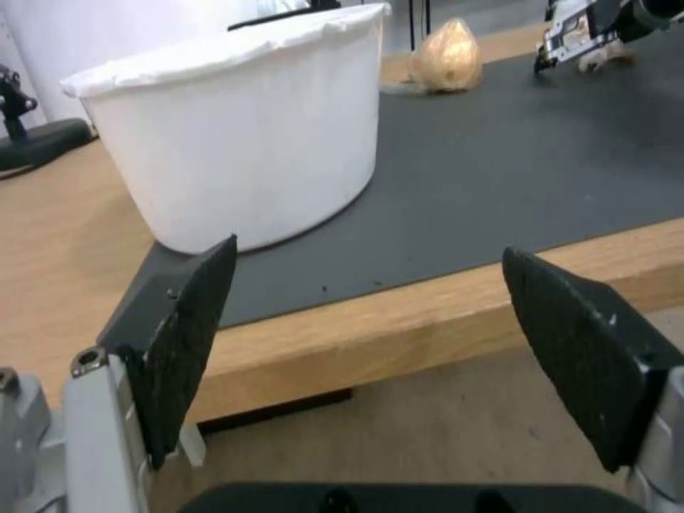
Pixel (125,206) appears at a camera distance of 35 cm.
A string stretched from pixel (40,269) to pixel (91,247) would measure 4 cm.
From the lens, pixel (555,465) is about 90 cm away.
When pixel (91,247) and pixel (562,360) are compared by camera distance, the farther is pixel (91,247).
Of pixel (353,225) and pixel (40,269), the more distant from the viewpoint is pixel (40,269).
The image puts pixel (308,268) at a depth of 22 cm.
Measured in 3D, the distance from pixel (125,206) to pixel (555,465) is 105 cm.
